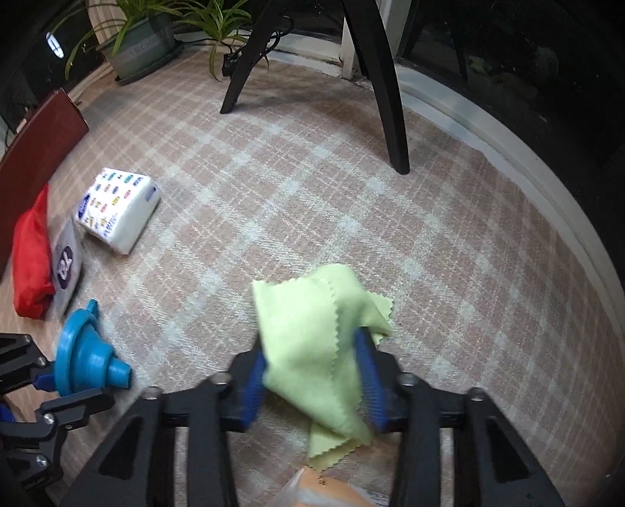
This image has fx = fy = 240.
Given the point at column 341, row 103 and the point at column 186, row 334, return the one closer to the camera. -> The point at column 186, row 334.
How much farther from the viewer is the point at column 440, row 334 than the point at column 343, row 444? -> Roughly 0.022 meters.
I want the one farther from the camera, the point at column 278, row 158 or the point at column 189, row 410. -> The point at column 278, row 158.
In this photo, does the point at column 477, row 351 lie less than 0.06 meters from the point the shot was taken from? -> Nope.
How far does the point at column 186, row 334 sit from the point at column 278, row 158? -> Roughly 0.141 meters.
